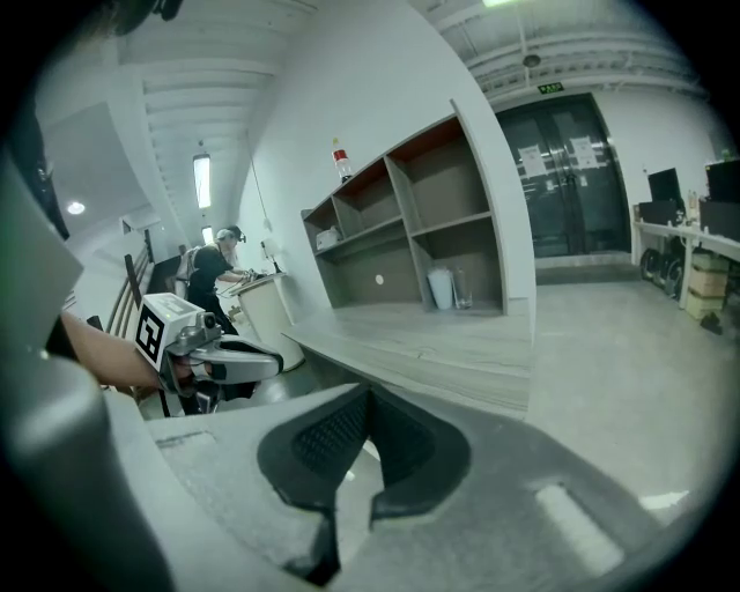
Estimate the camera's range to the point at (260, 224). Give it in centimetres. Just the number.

175.2

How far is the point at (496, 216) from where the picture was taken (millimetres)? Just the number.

354

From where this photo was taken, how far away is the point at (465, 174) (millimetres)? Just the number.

440

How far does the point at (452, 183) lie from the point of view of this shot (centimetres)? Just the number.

47.9

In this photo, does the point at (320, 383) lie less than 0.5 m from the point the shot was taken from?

no

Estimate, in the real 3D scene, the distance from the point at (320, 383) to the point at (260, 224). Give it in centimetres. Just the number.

186.8

